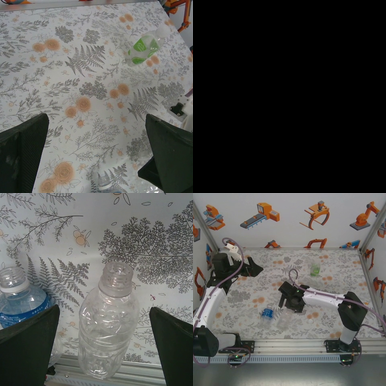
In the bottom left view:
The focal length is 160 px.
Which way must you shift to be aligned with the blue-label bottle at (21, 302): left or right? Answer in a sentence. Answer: For alignment with the blue-label bottle at (21, 302), the direction of travel is left.
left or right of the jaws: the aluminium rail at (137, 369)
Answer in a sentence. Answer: The side of the gripper that the aluminium rail at (137, 369) is on is the right.
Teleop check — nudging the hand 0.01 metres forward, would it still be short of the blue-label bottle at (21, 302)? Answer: yes
